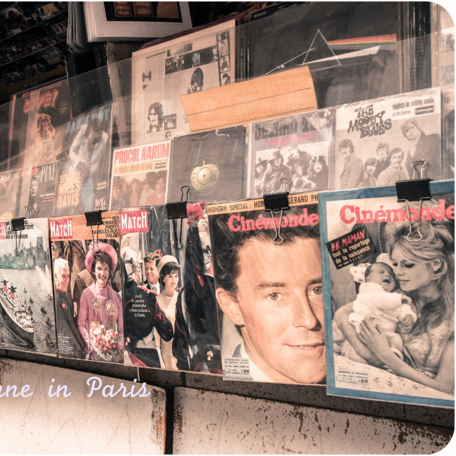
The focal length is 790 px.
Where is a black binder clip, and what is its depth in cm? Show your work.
Pixel: (414, 195)
Edge pixels: (410, 241), (416, 160)
Size in the image = √((416 − 410)² + (241 − 160)²) = 81 px
Actual size ≈ 12.9 cm
Distance from the camera = focal length × actual size ÷ size in the image = 790 × 12.9 ÷ 81 = 125.8 cm
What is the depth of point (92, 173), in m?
1.746
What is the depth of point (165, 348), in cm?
155.6
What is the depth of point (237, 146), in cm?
149.0
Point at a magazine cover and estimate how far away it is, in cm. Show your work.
Pixel: (269, 289)
Edge pixels: (261, 200), (278, 382)
Size in the image = √((278 − 261)² + (382 − 200)²) = 183 px
Actual size ≈ 32.3 cm
Distance from the camera = focal length × actual size ÷ size in the image = 790 × 32.3 ÷ 183 = 139.4 cm
